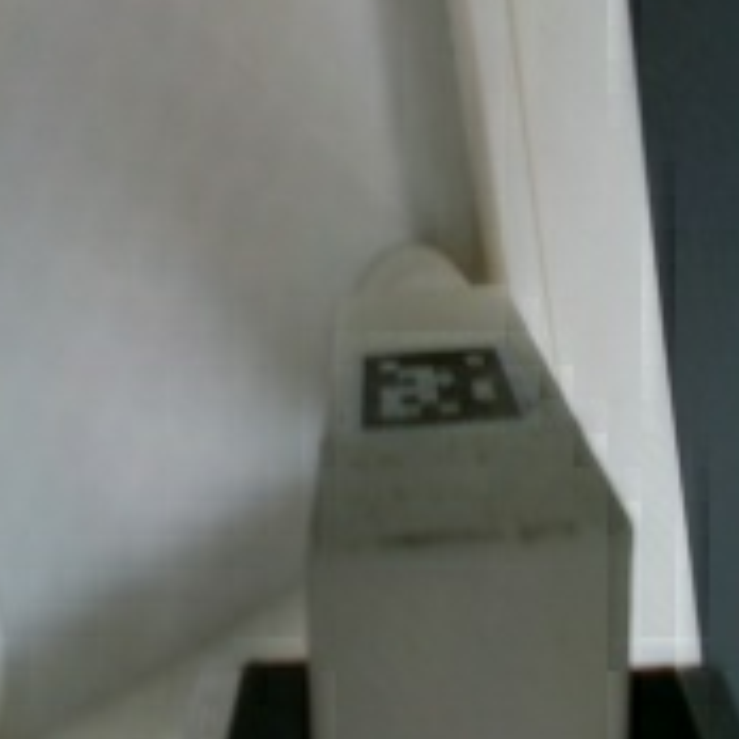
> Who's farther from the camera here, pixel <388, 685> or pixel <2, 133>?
Farther: pixel <2, 133>
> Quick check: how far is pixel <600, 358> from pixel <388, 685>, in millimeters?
Around 76 mm.
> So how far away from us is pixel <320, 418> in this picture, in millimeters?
Roughly 151 mm.
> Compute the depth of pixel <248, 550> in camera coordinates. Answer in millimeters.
It's 154 mm away.
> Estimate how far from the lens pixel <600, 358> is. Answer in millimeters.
125 mm, roughly.
